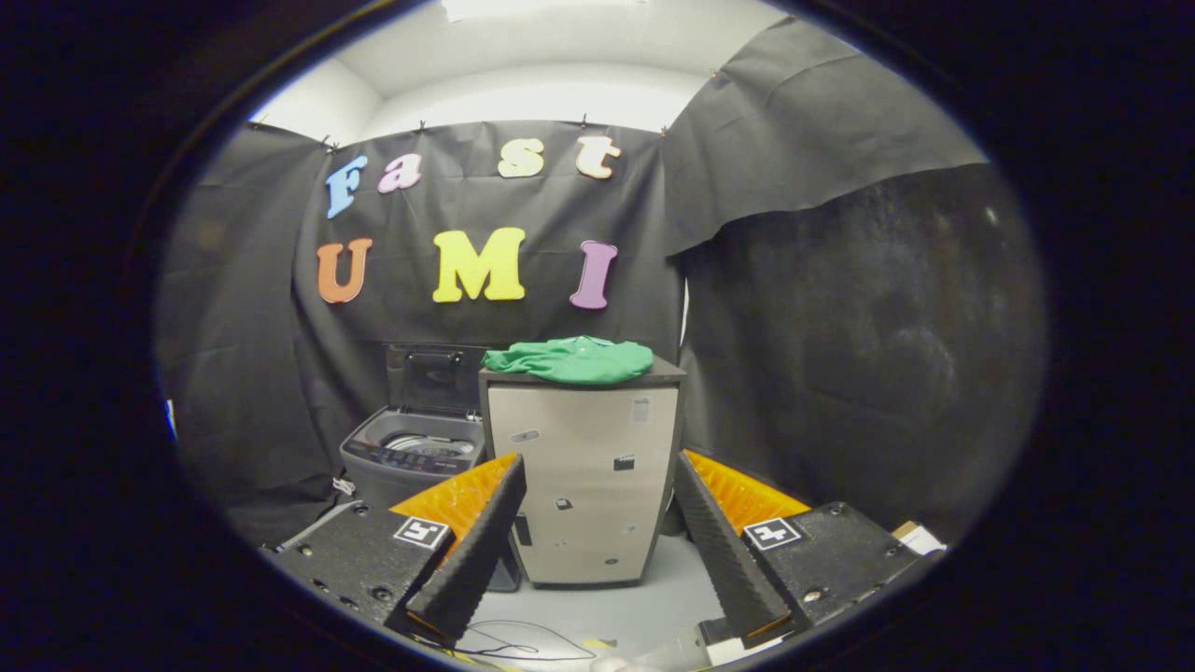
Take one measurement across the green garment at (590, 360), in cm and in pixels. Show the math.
Actual size ≈ 31.8 cm
Opposite edges: (482, 360), (653, 360)
Size in pixels = 653 − 482 = 171 px
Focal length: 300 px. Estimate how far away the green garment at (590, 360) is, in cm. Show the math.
Distance from the camera = focal length × actual size / size in pixels = 300 × 31.8 / 171 = 55.8 cm
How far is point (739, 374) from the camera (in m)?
0.84
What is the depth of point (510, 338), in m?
1.11
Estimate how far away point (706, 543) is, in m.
0.08
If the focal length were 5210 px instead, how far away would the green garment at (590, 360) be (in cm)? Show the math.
Distance from the camera = focal length × actual size / size in pixels = 5210 × 31.8 / 171 = 968.9 cm
